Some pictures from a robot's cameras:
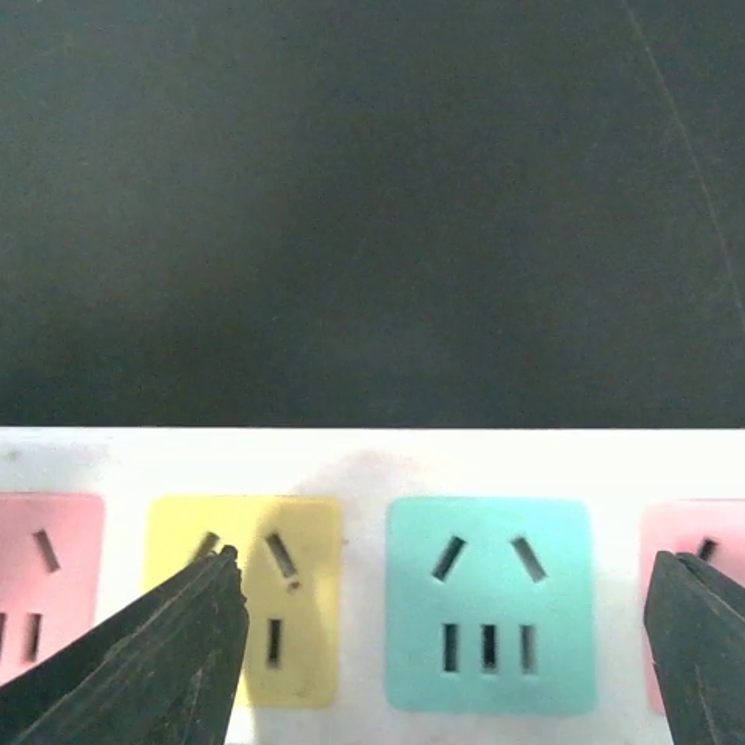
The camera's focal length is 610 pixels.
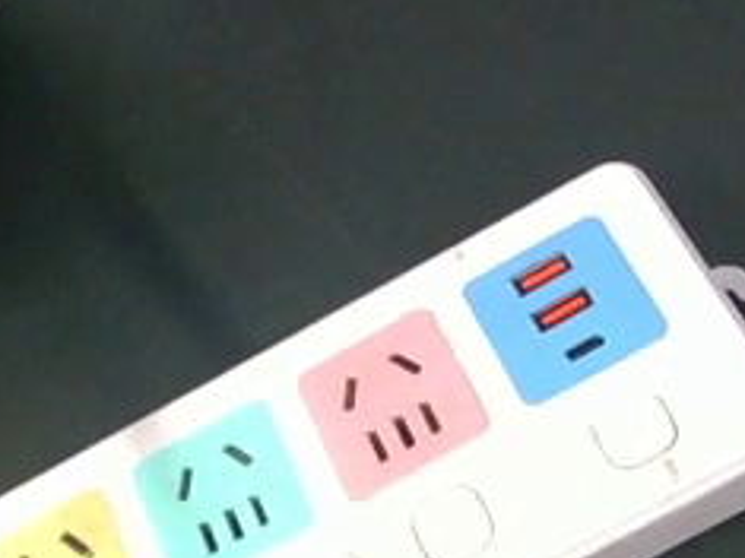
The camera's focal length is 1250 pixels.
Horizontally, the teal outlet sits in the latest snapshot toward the left.
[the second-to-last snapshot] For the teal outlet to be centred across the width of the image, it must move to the left.
